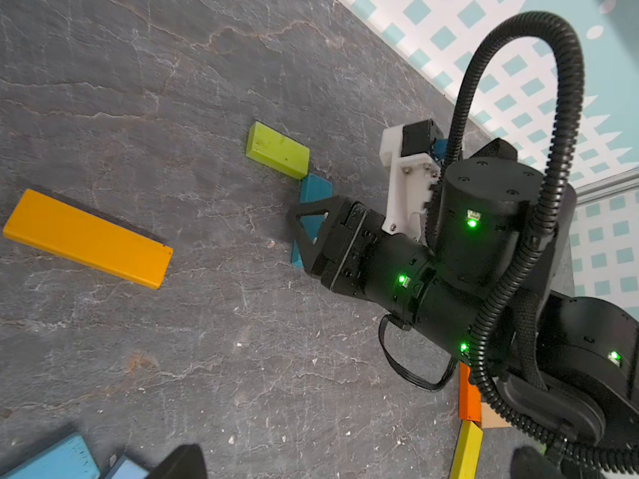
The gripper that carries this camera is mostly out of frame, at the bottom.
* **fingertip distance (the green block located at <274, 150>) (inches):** 12
